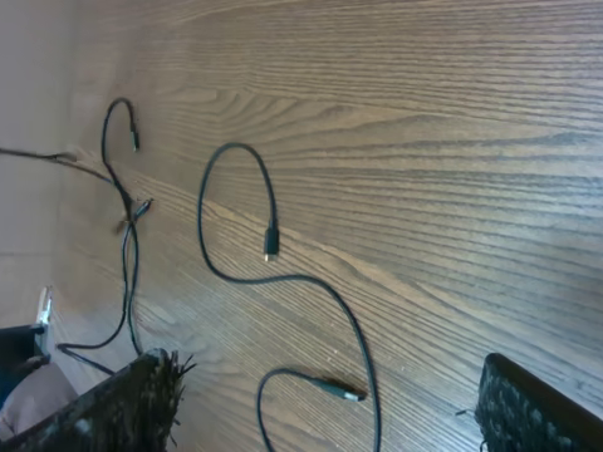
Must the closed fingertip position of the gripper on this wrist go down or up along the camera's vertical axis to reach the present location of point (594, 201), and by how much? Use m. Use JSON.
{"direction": "up", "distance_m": 0.048}

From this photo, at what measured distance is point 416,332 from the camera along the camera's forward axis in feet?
0.969

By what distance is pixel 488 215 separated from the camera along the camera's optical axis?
0.259 meters

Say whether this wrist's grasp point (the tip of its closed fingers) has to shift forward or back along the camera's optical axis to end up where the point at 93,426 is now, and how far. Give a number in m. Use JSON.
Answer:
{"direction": "back", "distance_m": 0.030}

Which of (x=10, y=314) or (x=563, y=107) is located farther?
(x=10, y=314)

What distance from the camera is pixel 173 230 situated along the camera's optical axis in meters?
0.532

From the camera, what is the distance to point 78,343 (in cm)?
75.4

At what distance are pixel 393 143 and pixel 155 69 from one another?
40.2 cm

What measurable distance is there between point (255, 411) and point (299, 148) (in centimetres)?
26.9

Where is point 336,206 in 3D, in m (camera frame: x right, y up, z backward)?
(0.030, 0.017, -0.348)

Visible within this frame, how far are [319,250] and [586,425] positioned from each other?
11.95 inches

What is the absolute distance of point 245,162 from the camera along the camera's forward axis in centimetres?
43.2

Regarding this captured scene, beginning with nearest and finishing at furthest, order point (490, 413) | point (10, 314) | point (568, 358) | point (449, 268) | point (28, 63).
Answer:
point (490, 413), point (568, 358), point (449, 268), point (28, 63), point (10, 314)

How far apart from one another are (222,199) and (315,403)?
23.4 cm

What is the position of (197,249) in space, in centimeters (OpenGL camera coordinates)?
(-12.1, -2.7, -49.3)

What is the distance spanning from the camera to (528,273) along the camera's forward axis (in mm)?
242

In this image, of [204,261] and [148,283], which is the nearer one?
[204,261]

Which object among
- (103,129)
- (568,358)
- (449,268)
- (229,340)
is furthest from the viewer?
(103,129)

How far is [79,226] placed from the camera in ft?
2.466

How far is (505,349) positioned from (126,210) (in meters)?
0.550

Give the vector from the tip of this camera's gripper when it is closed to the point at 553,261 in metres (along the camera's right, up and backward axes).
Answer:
(0.143, 0.013, -0.137)

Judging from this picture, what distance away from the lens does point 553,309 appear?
0.761 ft

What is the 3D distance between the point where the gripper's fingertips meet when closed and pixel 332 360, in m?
0.270

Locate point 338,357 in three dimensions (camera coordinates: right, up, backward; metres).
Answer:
(0.032, -0.112, -0.347)

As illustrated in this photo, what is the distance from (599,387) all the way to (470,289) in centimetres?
8.9

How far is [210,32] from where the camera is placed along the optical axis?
0.479 metres

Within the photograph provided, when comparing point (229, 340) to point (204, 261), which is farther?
point (204, 261)
